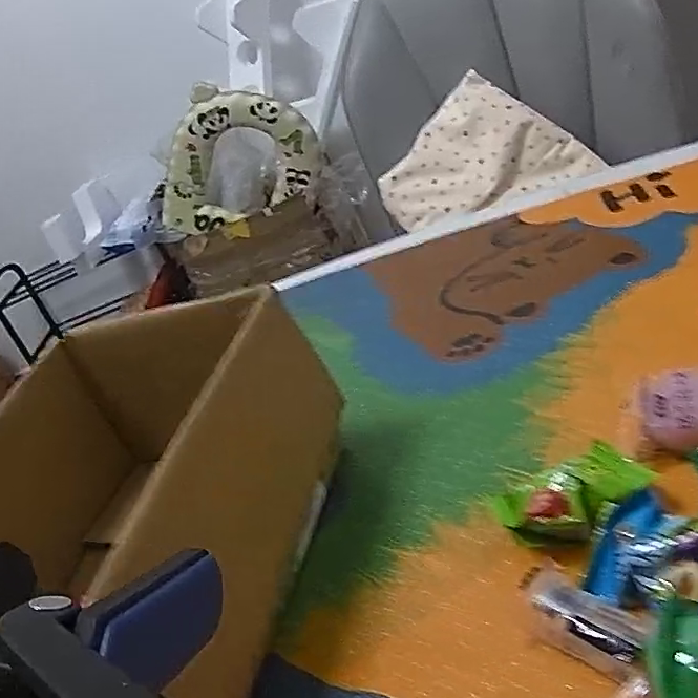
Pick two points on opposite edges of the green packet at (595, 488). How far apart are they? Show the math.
Real size ≈ 6.0 cm
Opposite edges: (508, 528), (644, 466)
Apparent size = √((644 − 508)² + (528 − 466)²) = 149 px
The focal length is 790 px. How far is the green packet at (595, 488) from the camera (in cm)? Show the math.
Distance = focal length × real size ÷ apparent size = 790 × 6.0 ÷ 149 = 31.8 cm
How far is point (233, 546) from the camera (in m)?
0.294
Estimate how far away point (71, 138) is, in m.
1.986
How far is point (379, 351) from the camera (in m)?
0.495
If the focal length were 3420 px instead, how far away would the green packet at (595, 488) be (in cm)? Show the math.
Distance = focal length × real size ÷ apparent size = 3420 × 6.0 ÷ 149 = 137.7 cm
